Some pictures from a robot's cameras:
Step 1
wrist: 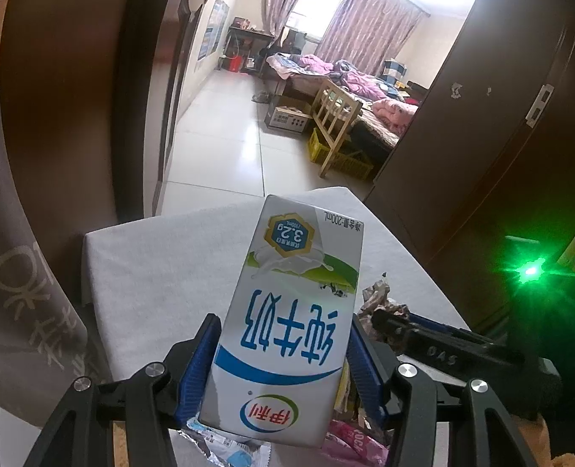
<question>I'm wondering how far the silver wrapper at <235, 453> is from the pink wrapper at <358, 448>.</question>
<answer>Approximately 11.3 cm</answer>
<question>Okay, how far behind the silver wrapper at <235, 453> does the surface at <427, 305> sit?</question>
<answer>Approximately 26.4 cm</answer>
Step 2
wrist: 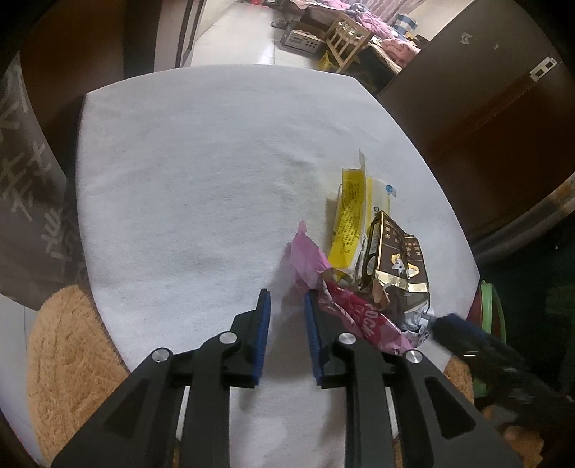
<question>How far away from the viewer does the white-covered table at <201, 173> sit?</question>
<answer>Approximately 17.1 cm</answer>
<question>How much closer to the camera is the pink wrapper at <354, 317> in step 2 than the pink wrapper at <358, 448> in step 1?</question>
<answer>3.3 cm</answer>
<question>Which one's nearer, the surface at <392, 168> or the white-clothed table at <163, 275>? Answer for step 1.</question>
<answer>The white-clothed table at <163, 275></answer>
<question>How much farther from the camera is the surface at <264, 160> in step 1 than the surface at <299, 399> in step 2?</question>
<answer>137.4 cm</answer>
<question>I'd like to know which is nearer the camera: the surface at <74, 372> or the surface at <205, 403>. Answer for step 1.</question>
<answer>The surface at <205, 403></answer>
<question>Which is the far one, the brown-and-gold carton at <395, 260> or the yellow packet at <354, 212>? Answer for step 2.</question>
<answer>The yellow packet</answer>
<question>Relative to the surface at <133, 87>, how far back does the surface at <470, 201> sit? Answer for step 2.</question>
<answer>Approximately 23.2 cm</answer>
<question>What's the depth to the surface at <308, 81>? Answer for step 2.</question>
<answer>Approximately 30.0 cm</answer>
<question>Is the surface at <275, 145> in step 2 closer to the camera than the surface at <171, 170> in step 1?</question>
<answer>Yes</answer>
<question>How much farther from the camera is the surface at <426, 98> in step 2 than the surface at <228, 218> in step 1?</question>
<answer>21.3 cm</answer>
